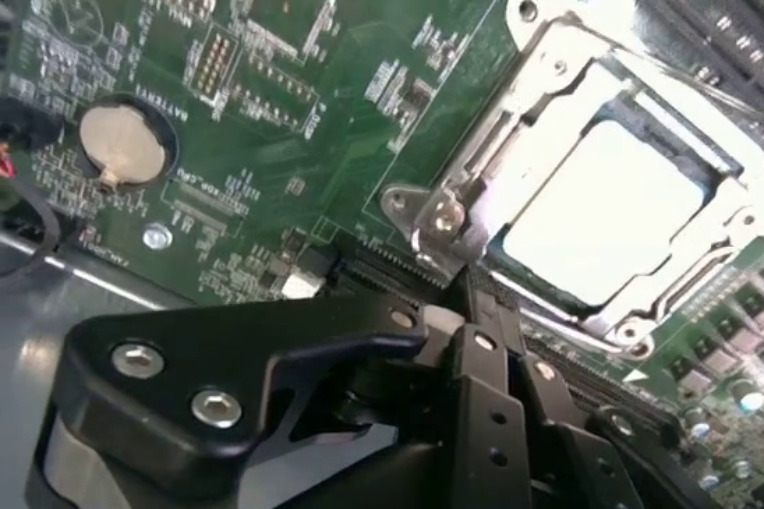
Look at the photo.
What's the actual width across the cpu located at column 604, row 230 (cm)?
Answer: 4 cm
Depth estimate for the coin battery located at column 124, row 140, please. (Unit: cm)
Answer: 14 cm
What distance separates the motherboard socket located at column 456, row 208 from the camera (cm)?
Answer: 15 cm
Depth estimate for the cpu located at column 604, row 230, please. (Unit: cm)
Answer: 15 cm
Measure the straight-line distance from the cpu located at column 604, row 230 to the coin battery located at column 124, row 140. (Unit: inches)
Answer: 5 in
